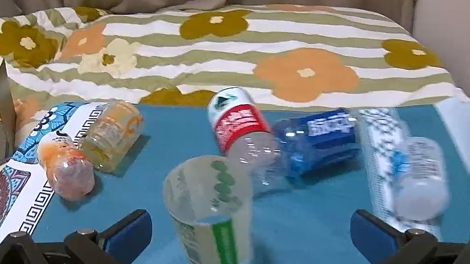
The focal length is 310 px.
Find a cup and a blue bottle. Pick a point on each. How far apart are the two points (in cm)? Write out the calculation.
Cup: at (207, 194), depth ≈ 22.2 cm
Blue bottle: at (321, 139), depth ≈ 31.9 cm
Difference across the image ≈ 11.3 cm
Depth difference = 31.9 - 22.2 = 9.7 cm
Total distance = √(difference across the image² + depth difference²) = √(11.3² + 9.7²) = 14.9 cm
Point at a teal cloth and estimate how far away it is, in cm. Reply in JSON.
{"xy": [305, 254], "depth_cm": 28.1}
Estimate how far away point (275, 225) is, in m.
0.308
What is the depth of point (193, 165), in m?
0.229
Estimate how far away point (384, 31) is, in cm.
106.4
